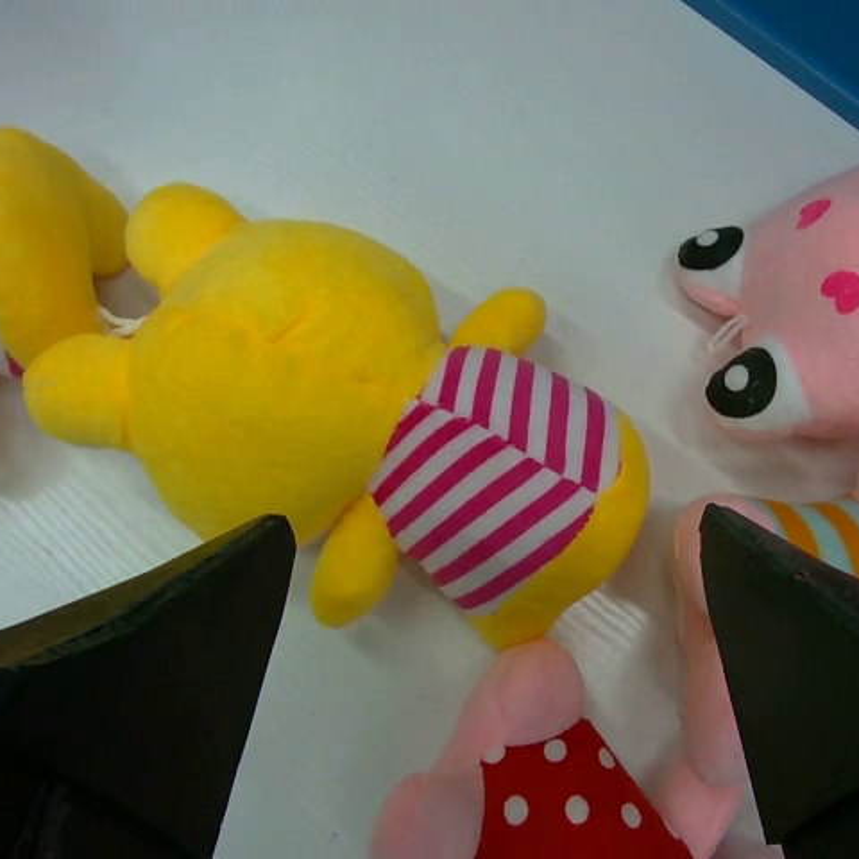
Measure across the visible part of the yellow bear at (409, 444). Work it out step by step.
True span: about 19.5 cm
Edge pixels: (131, 259), (606, 576)
Span in pixels = sqrt((606 - 131)^2 + (576 - 259)^2) = 571 px
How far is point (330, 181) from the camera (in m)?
0.313
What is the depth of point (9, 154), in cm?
22.8
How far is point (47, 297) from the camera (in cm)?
23.1
